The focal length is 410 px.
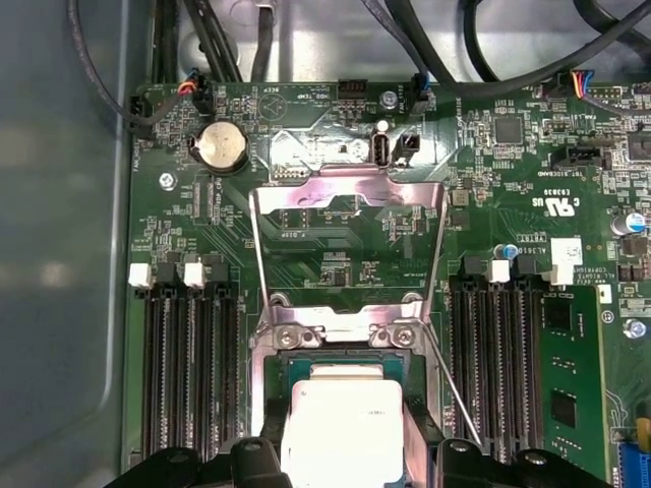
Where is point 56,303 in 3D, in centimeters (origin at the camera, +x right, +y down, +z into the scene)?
(-8.5, 1.8, 12.7)

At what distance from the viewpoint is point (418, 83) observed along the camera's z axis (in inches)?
6.36

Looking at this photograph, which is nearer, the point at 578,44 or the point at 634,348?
the point at 634,348

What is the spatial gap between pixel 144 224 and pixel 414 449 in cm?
13.6

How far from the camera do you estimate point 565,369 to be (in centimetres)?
14.6

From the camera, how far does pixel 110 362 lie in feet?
0.51

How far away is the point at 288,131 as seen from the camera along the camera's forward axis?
0.569 feet

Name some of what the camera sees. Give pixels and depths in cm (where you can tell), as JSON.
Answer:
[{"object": "coin battery", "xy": [221, 147], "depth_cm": 16.6}, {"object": "cpu cover", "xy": [347, 193]}]

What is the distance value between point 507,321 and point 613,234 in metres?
0.06

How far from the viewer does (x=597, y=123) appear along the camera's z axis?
0.17 meters

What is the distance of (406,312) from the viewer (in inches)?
6.45

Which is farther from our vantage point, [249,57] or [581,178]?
[249,57]

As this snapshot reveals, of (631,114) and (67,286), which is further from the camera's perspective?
(631,114)

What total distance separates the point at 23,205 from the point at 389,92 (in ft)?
0.46

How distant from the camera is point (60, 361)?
12.8cm

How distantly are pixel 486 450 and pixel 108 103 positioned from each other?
0.20 meters

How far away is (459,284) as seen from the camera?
0.538 feet

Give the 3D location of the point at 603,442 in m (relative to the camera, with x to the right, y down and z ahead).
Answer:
(0.092, 0.064, 0.131)
